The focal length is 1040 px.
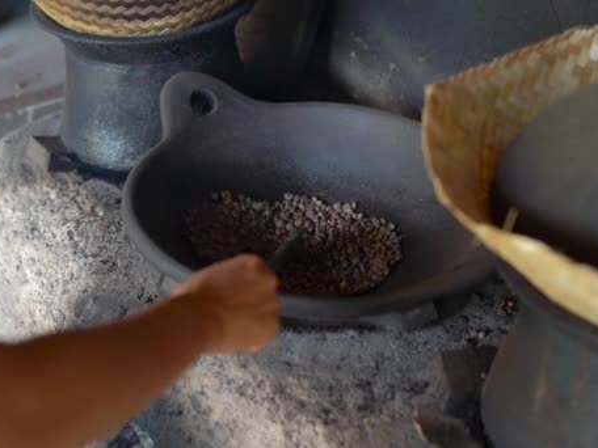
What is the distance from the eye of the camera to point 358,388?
1.02 meters

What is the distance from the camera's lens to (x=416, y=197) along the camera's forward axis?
3.94 ft

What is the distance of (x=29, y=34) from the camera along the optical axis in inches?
81.3

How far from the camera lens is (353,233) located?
119 centimetres

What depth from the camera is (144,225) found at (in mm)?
1074

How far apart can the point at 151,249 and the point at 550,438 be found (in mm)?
426

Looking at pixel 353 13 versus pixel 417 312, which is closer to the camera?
pixel 417 312

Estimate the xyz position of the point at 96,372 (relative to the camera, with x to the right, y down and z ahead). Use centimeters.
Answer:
(-14, 10, 69)

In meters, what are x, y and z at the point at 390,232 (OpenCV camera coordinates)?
(0.10, 0.01, 1.18)

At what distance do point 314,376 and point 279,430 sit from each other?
7cm

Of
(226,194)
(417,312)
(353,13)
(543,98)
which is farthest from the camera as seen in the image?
(353,13)

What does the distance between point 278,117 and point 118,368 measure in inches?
24.0

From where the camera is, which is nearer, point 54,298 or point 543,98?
point 543,98

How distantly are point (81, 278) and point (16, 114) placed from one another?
73 centimetres

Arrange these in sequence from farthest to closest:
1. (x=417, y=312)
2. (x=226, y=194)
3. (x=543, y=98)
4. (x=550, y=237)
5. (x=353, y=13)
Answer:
1. (x=353, y=13)
2. (x=226, y=194)
3. (x=417, y=312)
4. (x=543, y=98)
5. (x=550, y=237)

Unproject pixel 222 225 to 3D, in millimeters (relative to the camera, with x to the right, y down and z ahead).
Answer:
(-87, 2, 1176)

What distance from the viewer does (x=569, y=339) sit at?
75 centimetres

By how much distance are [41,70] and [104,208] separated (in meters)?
0.72

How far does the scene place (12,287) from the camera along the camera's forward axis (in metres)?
1.36

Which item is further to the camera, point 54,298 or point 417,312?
point 54,298

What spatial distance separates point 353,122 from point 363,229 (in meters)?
0.13

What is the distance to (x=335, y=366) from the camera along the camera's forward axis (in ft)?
3.43

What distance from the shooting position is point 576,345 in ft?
2.46
